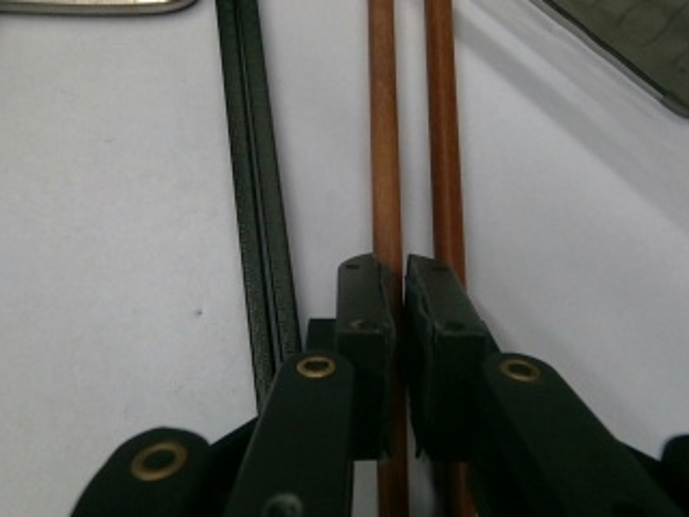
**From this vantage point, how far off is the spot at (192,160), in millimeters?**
About 122 mm.

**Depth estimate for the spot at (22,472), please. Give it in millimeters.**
About 94 mm.

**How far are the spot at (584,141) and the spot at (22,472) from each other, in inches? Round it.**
About 6 in.

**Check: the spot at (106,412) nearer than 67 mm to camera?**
No.

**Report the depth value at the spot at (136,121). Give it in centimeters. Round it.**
About 13 cm.

